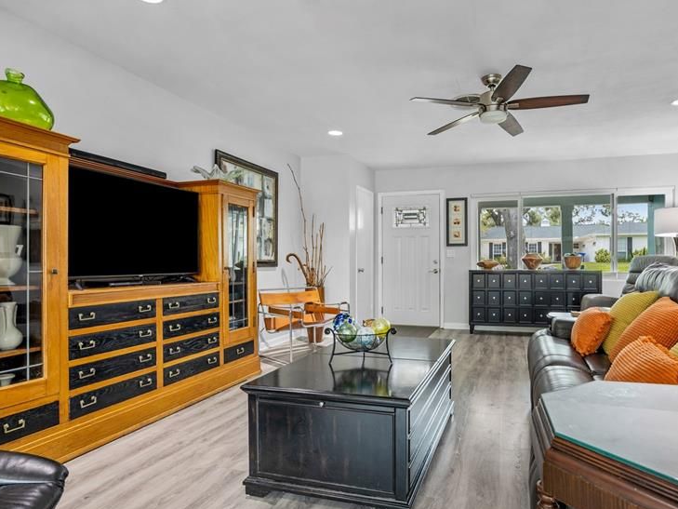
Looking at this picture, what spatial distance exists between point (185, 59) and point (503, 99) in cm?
221

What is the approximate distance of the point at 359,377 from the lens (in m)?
2.08

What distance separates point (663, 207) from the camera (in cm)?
568

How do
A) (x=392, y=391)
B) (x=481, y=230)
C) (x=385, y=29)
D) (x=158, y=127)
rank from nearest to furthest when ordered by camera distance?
(x=392, y=391) → (x=385, y=29) → (x=158, y=127) → (x=481, y=230)

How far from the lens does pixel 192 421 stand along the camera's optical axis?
300cm

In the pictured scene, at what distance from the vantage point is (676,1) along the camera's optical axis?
88.0 inches

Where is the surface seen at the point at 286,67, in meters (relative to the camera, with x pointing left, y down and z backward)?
(0.36, -1.35, -3.32)

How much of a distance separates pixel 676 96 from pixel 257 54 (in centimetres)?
346

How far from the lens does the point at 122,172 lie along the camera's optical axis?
3316 millimetres

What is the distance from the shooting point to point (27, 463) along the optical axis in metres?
1.25

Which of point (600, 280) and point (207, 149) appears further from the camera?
point (600, 280)

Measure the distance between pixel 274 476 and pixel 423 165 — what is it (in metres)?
5.43

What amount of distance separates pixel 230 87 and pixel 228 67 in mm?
391

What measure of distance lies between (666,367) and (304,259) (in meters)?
4.89

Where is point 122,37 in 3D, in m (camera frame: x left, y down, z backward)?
(1.33, -1.35, -2.99)

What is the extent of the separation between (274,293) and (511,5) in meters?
3.61

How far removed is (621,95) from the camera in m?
3.61

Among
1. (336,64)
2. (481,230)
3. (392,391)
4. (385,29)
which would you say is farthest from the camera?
(481,230)

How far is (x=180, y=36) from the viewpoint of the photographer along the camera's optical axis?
292 cm

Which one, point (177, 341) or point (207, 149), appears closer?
point (177, 341)

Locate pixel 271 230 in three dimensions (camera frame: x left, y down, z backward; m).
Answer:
(0.77, -0.28, -5.42)

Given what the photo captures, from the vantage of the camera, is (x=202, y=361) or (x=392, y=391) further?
(x=202, y=361)

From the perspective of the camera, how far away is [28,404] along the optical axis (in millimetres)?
2367
